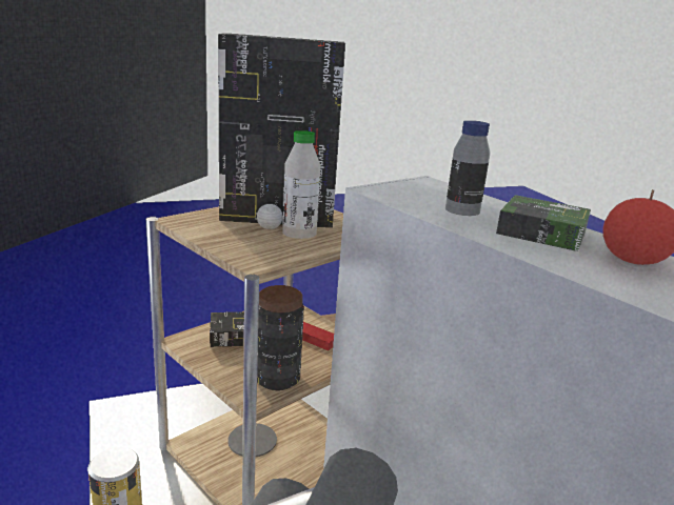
In the real scene, the ball near (x=270, y=216) and the jar near (x=279, y=337) are separated by 0.184 m, point to point.
The depth at the jar near (x=279, y=337) is 0.838 m.
The z-distance from the camera to the block near (x=317, y=337) is 1.003 m.
The photo places the ball near (x=270, y=216) at a depth of 0.879 m.
Behind the bottle near (x=301, y=187), at a greater camera distance, sits pixel (x=221, y=425), by 0.280 m.
